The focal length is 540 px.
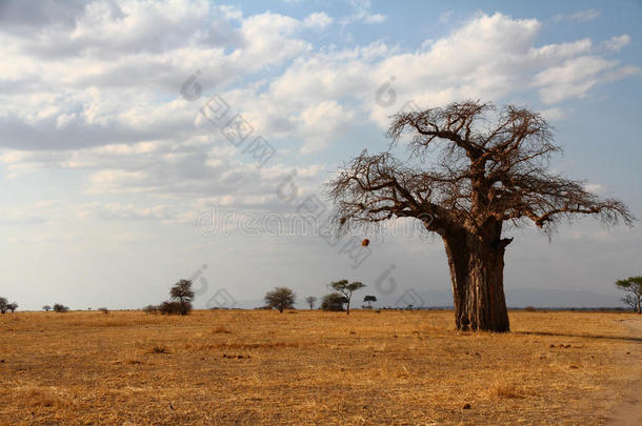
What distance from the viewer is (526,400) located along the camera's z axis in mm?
7305

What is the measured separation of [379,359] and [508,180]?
340 inches

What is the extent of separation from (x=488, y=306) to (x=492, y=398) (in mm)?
11517

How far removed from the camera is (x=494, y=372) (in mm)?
9820

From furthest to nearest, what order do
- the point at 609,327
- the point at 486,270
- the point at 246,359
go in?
the point at 609,327
the point at 486,270
the point at 246,359

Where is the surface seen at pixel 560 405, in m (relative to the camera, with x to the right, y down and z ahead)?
(3.07, 2.47, 6.96)

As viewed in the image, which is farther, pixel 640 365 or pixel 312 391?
pixel 640 365

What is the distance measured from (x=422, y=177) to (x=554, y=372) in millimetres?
9025

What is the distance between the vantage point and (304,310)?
68.1 metres

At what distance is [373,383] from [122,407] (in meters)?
3.80

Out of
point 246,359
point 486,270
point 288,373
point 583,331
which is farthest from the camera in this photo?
point 583,331

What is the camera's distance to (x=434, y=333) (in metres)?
18.8

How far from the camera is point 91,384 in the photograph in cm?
873

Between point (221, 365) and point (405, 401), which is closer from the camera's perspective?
point (405, 401)

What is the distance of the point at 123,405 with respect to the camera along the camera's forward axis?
6973mm

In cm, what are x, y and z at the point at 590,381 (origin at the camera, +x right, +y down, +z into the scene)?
(441, 275, 886)

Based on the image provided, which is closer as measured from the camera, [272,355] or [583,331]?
[272,355]

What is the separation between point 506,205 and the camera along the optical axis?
17000 mm

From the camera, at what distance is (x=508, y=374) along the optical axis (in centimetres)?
948

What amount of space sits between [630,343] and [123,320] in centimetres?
2824

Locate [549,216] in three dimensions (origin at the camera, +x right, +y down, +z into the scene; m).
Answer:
(7.03, 0.10, 16.66)

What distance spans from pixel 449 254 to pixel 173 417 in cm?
1422

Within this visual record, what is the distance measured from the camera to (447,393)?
7707 mm
